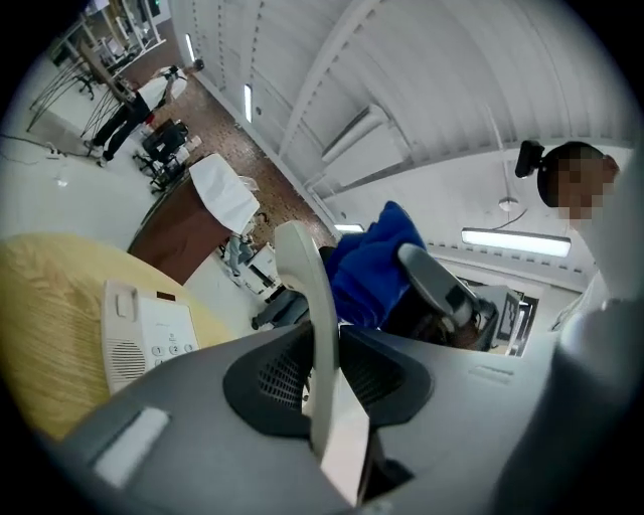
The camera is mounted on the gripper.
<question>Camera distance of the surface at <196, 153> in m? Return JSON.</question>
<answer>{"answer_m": 2.81}</answer>
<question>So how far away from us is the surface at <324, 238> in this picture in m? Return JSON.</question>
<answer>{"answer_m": 4.72}</answer>
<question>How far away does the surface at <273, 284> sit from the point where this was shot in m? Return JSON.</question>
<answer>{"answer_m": 3.72}</answer>
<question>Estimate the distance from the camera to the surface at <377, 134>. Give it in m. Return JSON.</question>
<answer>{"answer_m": 1.41}</answer>
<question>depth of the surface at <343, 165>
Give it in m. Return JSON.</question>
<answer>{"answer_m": 2.22}</answer>
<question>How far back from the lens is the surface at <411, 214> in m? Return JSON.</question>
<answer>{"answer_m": 2.41}</answer>
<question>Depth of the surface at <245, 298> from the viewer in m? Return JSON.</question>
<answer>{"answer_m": 2.12}</answer>
